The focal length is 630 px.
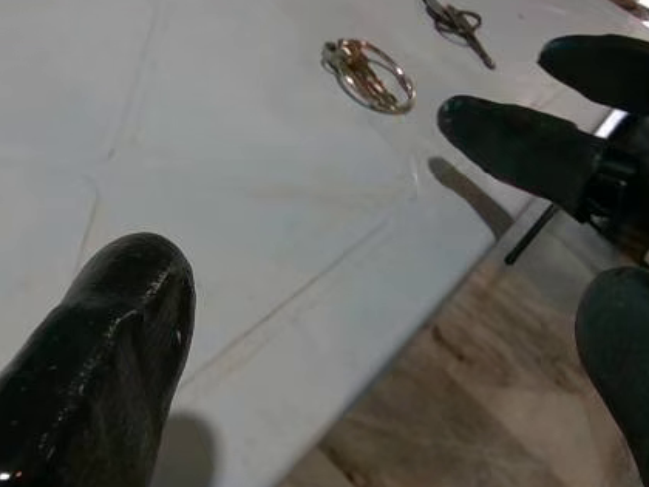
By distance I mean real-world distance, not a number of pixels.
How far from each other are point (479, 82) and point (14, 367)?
11.16 inches

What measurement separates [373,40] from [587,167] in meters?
0.152

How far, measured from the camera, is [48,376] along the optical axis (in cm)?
6.4

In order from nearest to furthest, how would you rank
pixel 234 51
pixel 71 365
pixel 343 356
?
pixel 71 365 → pixel 343 356 → pixel 234 51

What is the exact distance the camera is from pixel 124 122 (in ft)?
0.663

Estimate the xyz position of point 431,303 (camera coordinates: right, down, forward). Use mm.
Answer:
(34, 19, 194)

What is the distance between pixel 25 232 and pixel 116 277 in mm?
94

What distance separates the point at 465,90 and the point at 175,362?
246mm

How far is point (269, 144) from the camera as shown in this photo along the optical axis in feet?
0.725

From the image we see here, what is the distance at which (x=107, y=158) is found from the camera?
18.9 centimetres

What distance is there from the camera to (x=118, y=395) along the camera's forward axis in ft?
0.231

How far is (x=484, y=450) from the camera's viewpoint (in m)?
0.975

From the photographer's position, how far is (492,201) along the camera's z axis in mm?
242

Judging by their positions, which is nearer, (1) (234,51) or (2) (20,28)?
(2) (20,28)

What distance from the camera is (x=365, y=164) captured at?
232 millimetres

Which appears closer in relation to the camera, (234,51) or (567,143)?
(567,143)

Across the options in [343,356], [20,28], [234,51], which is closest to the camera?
[343,356]

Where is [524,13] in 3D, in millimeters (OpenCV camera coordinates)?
(130, -149, 398)

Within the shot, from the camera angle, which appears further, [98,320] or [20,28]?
[20,28]

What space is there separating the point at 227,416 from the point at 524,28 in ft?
1.064

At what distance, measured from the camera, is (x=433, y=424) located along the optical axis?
0.971 m

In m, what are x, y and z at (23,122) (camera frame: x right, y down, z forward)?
(-0.089, -0.036, 0.188)

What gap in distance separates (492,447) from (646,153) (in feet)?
2.954
